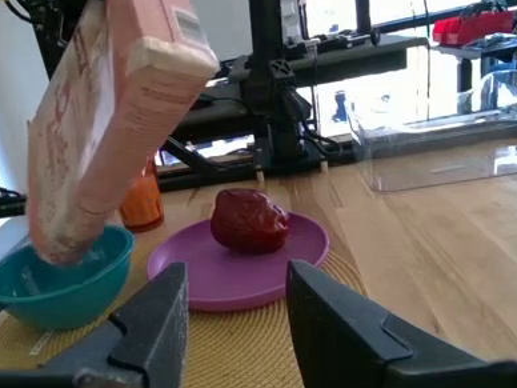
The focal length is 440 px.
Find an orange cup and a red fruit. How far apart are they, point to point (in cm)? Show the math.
Orange cup: at (143, 202), depth ≈ 63.4 cm
Red fruit: at (252, 222), depth ≈ 46.0 cm
Offset in the image plane ≈ 13.9 cm
Depth offset = 63.4 - 46.0 = 17.4 cm
Total distance = sqrt(offset in the image plane^2 + depth offset^2) = sqrt(13.9^2 + 17.4^2) = 22.3 cm
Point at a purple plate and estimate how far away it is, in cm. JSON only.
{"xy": [236, 270], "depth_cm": 46.8}
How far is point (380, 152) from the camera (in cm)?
58.6
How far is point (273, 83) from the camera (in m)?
0.676
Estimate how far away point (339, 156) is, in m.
0.738
